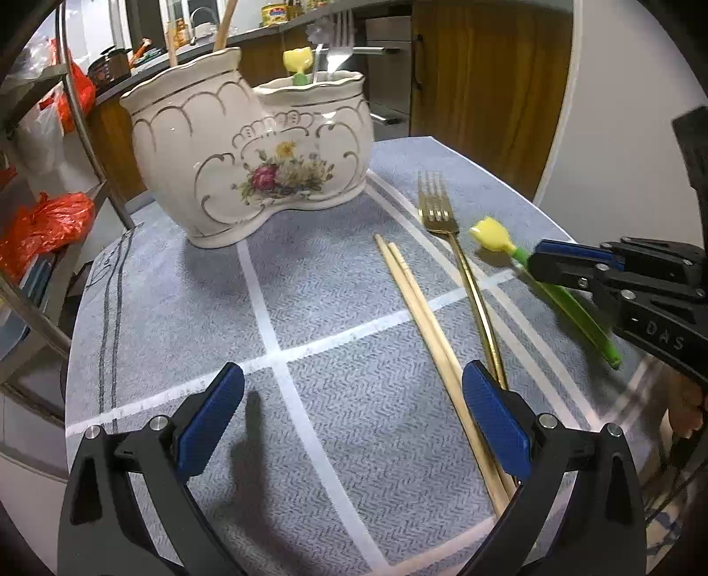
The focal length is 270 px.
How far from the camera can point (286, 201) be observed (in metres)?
0.19

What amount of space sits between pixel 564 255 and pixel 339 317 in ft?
0.43

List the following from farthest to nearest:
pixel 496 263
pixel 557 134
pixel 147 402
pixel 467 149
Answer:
pixel 467 149 → pixel 557 134 → pixel 496 263 → pixel 147 402

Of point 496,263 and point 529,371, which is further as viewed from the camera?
point 496,263

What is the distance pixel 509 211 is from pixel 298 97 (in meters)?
0.18

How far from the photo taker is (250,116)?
0.13 metres

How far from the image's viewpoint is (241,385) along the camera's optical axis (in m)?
0.11

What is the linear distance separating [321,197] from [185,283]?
11.6 cm

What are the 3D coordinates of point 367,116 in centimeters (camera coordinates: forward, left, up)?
(16.4, -1.2, 12.4)

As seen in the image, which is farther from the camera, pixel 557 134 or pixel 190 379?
pixel 557 134

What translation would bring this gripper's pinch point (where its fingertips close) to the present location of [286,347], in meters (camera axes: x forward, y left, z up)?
(0.003, 0.032, 0.006)

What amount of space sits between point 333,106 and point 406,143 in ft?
0.54

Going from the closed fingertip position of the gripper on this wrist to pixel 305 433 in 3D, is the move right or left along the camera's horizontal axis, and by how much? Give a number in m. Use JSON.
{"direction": "left", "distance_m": 0.020}

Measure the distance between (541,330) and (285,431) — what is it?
0.14 meters

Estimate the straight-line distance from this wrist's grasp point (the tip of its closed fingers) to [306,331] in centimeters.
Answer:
2.8

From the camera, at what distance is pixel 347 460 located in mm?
98

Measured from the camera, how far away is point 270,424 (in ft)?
0.35

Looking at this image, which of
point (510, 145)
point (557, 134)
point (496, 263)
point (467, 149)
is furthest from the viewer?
point (467, 149)

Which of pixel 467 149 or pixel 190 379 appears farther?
pixel 467 149

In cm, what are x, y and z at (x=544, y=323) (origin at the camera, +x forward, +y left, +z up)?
(13.0, -11.4, -1.9)

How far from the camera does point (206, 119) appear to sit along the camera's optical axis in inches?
4.40

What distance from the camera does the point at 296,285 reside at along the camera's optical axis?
156 millimetres

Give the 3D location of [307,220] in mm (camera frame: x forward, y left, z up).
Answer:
(195, 32, 52)

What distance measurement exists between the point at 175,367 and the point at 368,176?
21.4cm

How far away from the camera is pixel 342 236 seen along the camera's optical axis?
181mm

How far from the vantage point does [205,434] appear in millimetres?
71

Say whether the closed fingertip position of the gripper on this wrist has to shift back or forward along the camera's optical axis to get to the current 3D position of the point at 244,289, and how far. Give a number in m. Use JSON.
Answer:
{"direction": "forward", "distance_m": 0.027}
